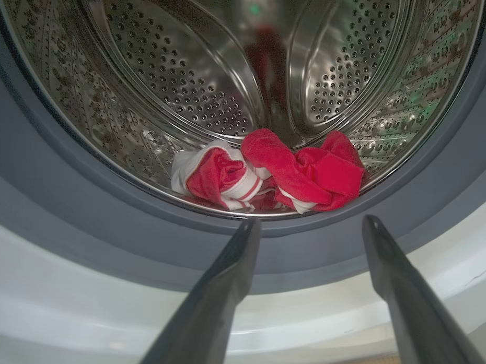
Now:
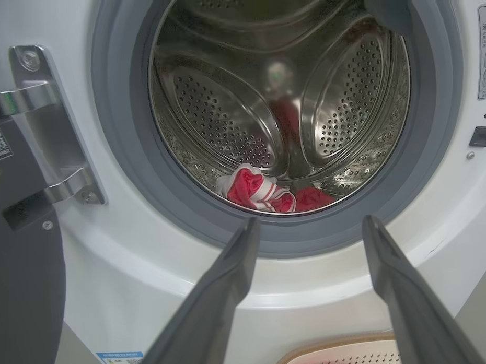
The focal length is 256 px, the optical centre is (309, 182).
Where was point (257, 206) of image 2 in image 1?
[230, 205]
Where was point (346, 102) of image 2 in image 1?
[348, 52]
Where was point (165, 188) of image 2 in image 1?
[39, 203]
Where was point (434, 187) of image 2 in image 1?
out of view
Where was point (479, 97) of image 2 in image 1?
out of view
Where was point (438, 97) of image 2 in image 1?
out of view
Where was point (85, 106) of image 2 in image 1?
out of view
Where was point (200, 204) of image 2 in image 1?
[126, 215]
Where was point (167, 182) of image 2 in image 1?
[45, 188]
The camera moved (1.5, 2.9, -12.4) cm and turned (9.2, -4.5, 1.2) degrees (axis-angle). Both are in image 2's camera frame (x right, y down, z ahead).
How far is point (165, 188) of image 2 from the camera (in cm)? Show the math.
Same point in image 1: (39, 203)
Lens distortion: too large to triangulate
Depth by eye ≈ 26.1 cm
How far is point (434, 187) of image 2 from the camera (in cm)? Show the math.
Same point in image 1: out of view, so can't triangulate
Depth by eye ≈ 30.1 cm
